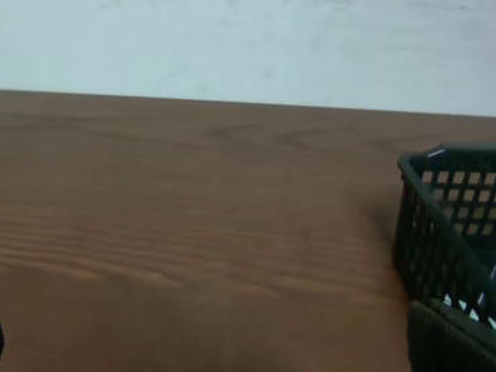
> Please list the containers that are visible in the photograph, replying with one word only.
Basket
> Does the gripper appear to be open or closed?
It appears open.
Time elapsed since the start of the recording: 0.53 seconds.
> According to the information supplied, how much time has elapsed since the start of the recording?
The time elapsed since the start of the recording is 0.53 seconds.
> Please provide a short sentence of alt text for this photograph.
A dark plastic basket with a perforated side stands at the right of a brown wood-grain surface.
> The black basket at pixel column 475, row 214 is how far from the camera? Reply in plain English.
Measured from the camera, the black basket at pixel column 475, row 214 is 35.1 centimeters away.
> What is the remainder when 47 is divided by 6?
The remainder is 5.
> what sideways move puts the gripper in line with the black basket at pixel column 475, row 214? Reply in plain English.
The left-right offset of the black basket at pixel column 475, row 214 with respect to the end effector is 22.7 centimeters to the right.
